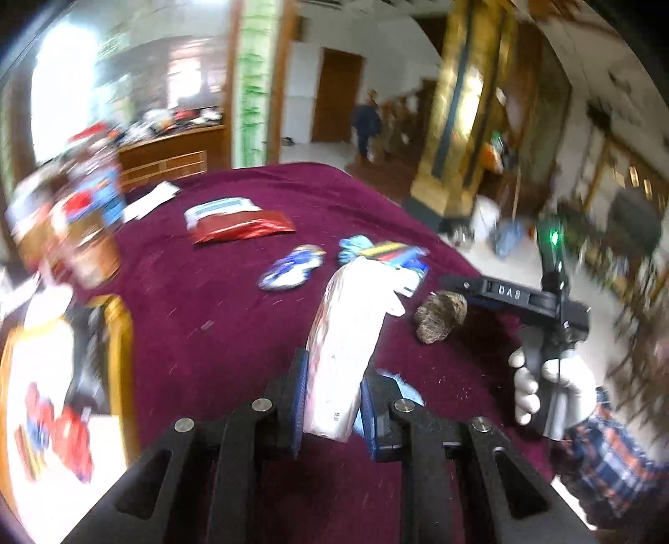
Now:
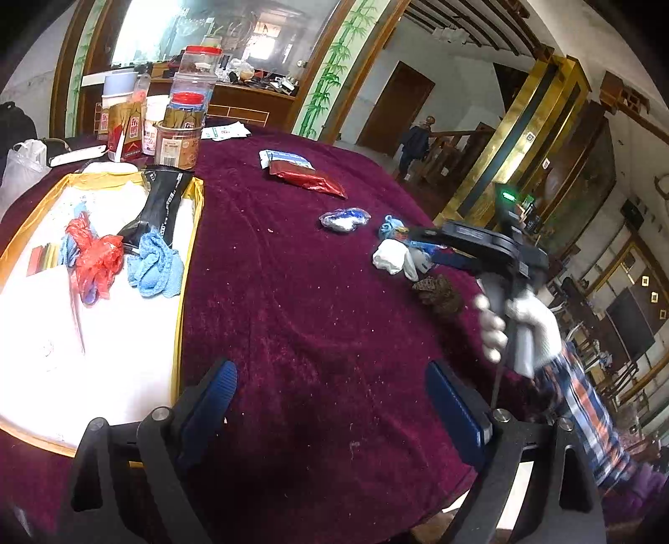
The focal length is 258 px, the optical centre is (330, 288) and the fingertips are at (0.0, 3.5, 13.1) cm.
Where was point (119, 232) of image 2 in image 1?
[65, 399]
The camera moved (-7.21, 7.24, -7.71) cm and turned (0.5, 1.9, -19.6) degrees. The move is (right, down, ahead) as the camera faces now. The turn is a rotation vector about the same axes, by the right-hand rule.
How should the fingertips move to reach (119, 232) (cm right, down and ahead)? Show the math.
Same point in image 1: (65, 399)
Lens distortion: too large to triangulate
Depth: about 19.8 cm
Right of the camera: about -22.2 cm
Down from the camera: about -5.9 cm
From the fingertips = (right, down, depth) - fingertips = (-22.2, -5.9, 19.8) - (0.0, 3.5, 13.1) = (-22.2, -9.4, 6.7) cm
If I closed now, would that point be between the fingertips? no
